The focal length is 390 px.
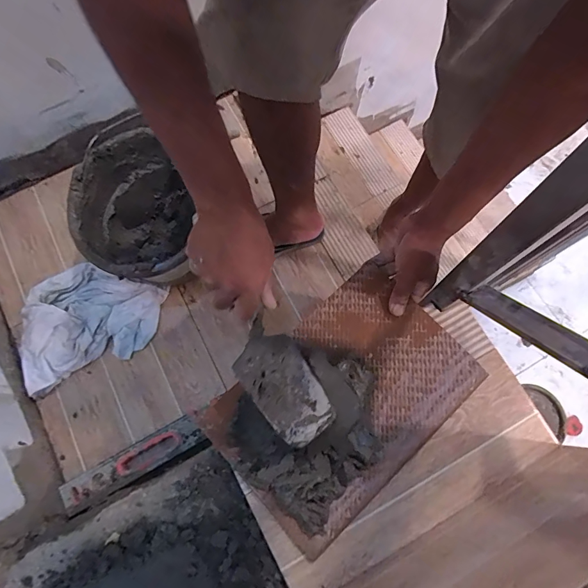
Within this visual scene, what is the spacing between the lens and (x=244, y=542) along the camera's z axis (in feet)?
1.668

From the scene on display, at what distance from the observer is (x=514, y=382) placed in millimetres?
536

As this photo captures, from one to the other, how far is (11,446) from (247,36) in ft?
2.387

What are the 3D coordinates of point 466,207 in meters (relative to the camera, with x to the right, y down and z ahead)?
(0.205, -0.102, 0.460)

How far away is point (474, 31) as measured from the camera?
0.505m

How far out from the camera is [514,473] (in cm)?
49.8

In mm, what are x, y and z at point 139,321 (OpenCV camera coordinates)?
(-316, 57, 802)

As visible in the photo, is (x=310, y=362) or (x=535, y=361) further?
(x=535, y=361)

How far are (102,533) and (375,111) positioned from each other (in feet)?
4.579

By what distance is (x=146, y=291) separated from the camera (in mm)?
813

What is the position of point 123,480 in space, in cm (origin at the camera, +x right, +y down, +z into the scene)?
(-31.4, 34.3, 71.2)

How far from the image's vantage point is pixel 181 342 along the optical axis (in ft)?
2.678

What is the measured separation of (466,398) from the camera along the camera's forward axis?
521 millimetres

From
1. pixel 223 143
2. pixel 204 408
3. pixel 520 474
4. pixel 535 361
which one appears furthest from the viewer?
pixel 535 361

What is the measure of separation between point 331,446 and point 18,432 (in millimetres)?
575

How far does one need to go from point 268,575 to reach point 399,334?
0.362 m

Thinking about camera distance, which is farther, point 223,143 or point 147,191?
point 147,191

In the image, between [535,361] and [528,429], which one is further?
[535,361]

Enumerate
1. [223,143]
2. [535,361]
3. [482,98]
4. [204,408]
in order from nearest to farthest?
[223,143]
[482,98]
[204,408]
[535,361]

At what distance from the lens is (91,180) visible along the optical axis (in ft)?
2.318

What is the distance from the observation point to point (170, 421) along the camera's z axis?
75.7 centimetres

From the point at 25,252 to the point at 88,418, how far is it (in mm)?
420

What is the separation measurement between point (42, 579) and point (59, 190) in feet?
2.636
